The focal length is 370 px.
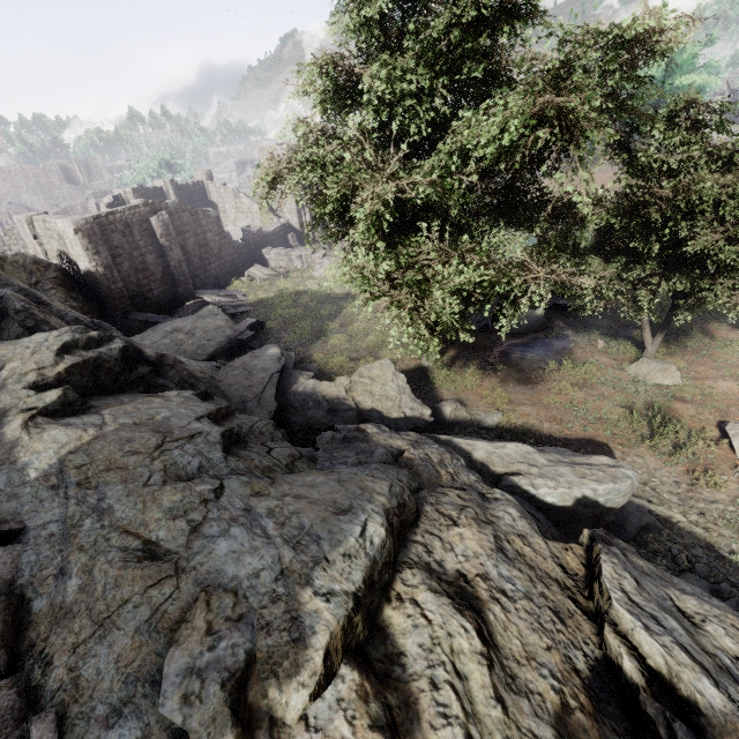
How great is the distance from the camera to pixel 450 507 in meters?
5.97

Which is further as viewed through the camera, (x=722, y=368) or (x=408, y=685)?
(x=722, y=368)

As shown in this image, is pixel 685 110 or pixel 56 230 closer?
pixel 685 110

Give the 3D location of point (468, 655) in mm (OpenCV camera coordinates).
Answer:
(1014, 2937, 3797)

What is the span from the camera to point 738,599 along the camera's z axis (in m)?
7.59

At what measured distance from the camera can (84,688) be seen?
3166 mm

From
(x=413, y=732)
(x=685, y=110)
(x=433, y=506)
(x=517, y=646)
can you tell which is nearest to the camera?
(x=413, y=732)

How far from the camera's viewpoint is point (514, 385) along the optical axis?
1482cm

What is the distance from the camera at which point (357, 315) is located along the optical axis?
2275 centimetres

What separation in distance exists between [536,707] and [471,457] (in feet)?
16.9

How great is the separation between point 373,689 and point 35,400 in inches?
292

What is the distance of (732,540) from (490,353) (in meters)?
10.1

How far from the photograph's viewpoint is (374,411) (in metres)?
12.1

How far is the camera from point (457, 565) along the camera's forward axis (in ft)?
16.4

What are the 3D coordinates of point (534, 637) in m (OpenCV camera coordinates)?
(1.89, 3.08, 4.23)

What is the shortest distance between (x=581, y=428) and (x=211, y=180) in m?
42.7

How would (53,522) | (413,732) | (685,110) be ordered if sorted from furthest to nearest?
(685,110) > (53,522) > (413,732)

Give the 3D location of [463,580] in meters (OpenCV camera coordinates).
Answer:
(1.22, 2.73, 4.79)

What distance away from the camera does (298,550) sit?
4020 mm

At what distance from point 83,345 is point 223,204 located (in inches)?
1430

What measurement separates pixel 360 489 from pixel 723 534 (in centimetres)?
958

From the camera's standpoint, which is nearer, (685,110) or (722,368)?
(685,110)

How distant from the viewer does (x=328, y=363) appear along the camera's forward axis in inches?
715
